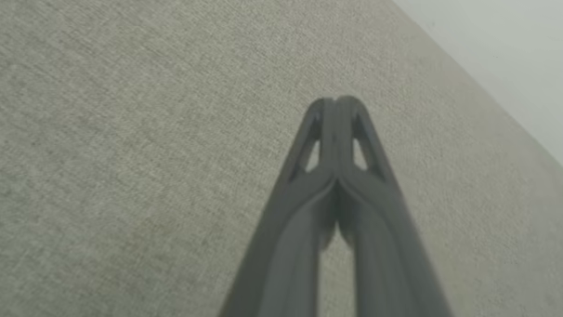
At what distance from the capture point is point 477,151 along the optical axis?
1.194 feet

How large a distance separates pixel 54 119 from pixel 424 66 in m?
0.30

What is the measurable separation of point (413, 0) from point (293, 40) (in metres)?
0.42

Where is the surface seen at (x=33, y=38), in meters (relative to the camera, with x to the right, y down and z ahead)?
(-0.094, -0.046, 0.182)

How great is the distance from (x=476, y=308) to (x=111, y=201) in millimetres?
213

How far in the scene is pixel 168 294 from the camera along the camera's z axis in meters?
0.18

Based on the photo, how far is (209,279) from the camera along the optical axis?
0.621ft

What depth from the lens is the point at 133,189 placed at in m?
0.18

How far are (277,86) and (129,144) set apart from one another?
3.51 inches

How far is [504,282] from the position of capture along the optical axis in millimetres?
302

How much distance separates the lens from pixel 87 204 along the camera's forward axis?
173 millimetres

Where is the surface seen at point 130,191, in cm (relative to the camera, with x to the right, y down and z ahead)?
(-5.5, 1.1, 18.3)

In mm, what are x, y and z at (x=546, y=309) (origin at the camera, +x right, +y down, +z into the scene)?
(190, 110, 321)

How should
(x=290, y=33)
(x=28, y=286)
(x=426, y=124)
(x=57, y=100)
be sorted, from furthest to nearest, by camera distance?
(x=426, y=124) → (x=290, y=33) → (x=57, y=100) → (x=28, y=286)

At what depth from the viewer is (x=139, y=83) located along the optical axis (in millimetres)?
201

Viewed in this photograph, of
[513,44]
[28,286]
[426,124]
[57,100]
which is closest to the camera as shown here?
[28,286]

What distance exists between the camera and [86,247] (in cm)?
16.9

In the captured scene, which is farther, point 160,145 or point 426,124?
point 426,124

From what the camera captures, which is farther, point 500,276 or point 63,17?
point 500,276

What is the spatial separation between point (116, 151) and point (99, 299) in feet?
0.17

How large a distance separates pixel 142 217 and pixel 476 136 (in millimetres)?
298

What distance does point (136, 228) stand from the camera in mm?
180

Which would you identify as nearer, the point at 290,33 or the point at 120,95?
the point at 120,95
